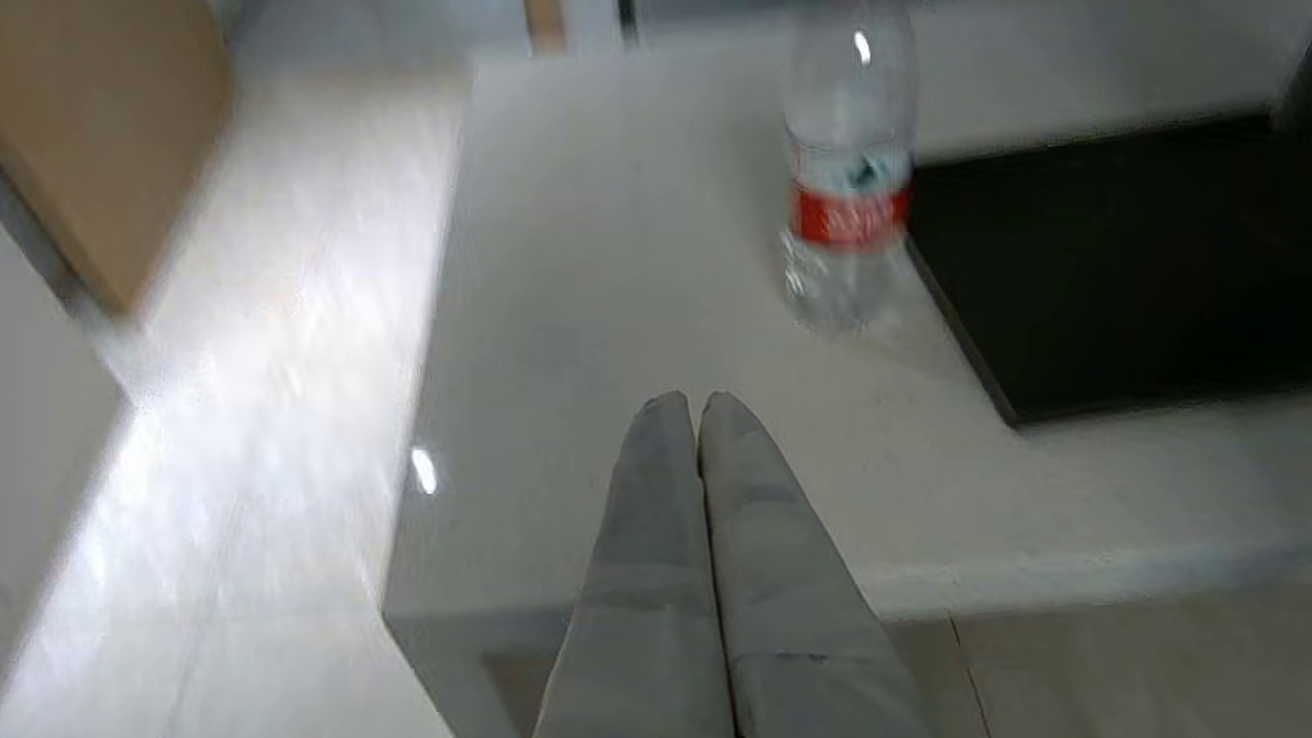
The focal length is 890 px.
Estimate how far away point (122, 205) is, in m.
2.221
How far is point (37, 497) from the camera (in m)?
1.651
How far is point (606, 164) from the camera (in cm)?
69.8
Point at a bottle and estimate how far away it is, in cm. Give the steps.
Position in the image: (850, 70)
Endpoints: (789, 148), (911, 149)
Span in the image = sqrt((911 - 789)^2 + (149 - 148)^2) = 122 px
Actual span: about 6.1 cm
Distance from the camera = focal length * actual span / span in the image = 890 * 6.1 / 122 = 44.5 cm
